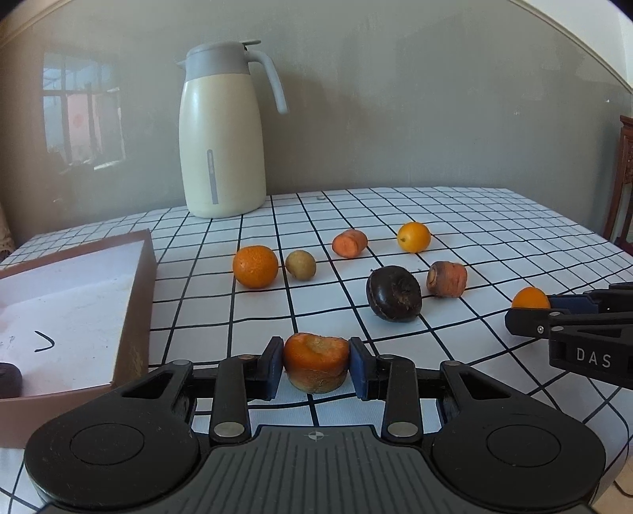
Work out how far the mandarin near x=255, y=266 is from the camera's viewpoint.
Around 23.7 cm.
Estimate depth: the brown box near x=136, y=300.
Around 17.6 cm.
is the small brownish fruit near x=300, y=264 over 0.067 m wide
No.
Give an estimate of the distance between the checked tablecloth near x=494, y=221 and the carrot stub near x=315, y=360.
Around 40.6 cm.
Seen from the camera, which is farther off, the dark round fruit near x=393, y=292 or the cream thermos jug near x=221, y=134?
The cream thermos jug.
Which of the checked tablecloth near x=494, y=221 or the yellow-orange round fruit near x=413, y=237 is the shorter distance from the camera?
The yellow-orange round fruit.
